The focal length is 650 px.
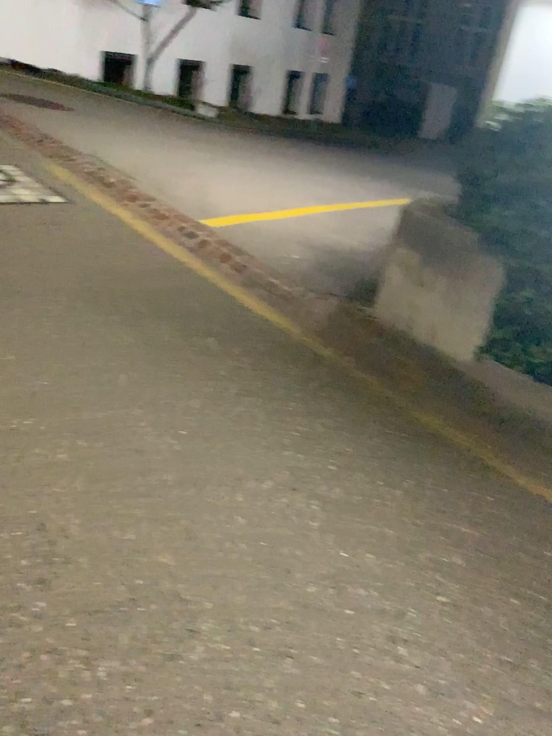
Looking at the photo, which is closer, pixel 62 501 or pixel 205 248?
pixel 62 501

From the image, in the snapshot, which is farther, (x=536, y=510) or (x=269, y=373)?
(x=269, y=373)

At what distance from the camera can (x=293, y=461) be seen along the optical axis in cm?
252

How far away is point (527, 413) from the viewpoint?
3.19 meters

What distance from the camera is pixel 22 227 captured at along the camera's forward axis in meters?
4.22

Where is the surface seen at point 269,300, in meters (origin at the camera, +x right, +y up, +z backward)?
(-0.04, 0.42, -4.00)

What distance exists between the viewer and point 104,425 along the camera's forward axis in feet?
8.11

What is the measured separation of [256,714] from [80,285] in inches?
105

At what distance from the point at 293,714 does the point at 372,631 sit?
367mm

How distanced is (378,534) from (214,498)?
578 millimetres

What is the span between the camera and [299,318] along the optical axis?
3.85 m

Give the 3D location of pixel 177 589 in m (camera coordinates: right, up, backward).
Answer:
(-0.28, -0.62, -1.83)

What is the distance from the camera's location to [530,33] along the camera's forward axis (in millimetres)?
3391

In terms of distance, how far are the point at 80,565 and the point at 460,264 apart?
245 centimetres

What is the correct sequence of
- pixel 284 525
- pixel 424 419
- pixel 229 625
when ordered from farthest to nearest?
1. pixel 424 419
2. pixel 284 525
3. pixel 229 625

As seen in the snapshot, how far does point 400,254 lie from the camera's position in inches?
149

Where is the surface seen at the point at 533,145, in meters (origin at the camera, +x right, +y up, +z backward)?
(1.15, 1.00, -2.89)

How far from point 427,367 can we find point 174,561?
2.05 m

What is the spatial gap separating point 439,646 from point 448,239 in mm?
2236

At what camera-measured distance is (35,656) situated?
1.57 metres

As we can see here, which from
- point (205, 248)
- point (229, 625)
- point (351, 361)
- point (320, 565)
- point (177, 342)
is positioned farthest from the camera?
point (205, 248)

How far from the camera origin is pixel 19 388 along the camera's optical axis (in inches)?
101

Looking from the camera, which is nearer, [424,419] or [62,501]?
[62,501]
